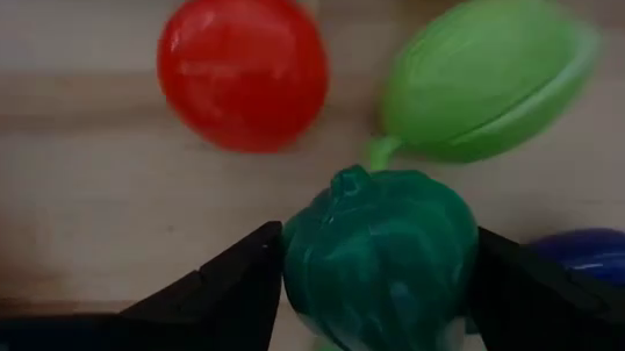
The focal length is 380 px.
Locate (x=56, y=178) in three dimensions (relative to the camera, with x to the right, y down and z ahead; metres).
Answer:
(-0.101, 0.001, 0.153)

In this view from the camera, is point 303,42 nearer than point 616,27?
Yes

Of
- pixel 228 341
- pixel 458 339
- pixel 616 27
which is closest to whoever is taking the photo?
pixel 228 341

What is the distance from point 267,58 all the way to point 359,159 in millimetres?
57

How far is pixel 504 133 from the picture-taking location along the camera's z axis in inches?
4.19

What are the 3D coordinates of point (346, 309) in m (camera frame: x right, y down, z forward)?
(0.007, 0.028, 0.077)

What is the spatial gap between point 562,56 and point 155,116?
0.142 meters

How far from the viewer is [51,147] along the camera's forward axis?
15.3 cm

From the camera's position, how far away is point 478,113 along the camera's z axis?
0.105 meters

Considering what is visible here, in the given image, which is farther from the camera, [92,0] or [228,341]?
[92,0]

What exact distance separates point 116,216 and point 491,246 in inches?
5.42

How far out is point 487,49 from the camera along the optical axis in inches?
4.04

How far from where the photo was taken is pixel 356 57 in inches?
5.76

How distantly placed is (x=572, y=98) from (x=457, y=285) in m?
0.070

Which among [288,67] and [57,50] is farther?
[57,50]

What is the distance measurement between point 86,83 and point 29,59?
0.023 meters

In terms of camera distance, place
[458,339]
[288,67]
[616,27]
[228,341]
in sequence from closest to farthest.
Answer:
[228,341]
[458,339]
[288,67]
[616,27]

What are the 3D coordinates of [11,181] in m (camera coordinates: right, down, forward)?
(-0.118, 0.003, 0.154)

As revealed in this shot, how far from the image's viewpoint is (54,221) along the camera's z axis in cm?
15.4

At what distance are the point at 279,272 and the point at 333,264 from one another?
0.025 m

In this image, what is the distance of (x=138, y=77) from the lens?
0.150 metres

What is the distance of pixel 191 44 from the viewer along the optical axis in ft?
0.345

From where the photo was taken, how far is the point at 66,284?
0.155 meters
